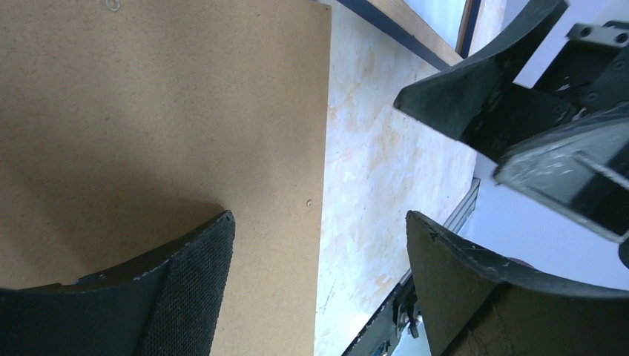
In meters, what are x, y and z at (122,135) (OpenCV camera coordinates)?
(-0.067, -0.015, 0.109)

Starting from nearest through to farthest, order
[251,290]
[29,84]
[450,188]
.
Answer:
[29,84] < [251,290] < [450,188]

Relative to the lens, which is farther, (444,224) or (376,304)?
(444,224)

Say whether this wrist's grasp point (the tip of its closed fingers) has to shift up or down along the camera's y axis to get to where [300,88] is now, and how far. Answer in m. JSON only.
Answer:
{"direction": "up", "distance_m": 0.067}

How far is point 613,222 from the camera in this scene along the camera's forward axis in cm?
15.0

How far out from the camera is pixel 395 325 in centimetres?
43.0

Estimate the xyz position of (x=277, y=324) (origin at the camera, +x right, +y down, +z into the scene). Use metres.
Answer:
(-0.028, 0.097, 0.212)

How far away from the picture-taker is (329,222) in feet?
0.788

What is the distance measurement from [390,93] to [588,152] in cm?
15.4

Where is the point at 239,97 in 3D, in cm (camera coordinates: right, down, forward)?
(-3.6, -3.6, 14.3)

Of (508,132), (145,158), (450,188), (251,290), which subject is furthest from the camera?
(450,188)

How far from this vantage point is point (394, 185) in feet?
1.057

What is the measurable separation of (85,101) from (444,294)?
0.419ft

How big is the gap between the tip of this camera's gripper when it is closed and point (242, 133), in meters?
0.054

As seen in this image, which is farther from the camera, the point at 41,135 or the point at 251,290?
the point at 251,290

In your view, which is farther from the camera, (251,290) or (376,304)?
(376,304)

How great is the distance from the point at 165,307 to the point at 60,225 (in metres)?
0.050

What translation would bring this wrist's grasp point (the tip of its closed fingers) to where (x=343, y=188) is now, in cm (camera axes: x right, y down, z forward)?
(1.8, -1.2, 9.4)

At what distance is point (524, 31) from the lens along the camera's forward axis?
19.8 cm

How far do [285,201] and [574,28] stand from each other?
211mm

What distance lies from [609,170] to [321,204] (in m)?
0.153

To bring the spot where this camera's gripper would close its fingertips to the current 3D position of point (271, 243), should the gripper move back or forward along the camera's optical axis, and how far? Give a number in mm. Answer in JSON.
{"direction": "forward", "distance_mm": 37}

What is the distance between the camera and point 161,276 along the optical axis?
0.081 meters

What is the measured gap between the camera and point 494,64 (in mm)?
198

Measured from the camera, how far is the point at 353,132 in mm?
235

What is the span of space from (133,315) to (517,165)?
138 mm

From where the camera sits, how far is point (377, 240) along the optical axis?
325 mm
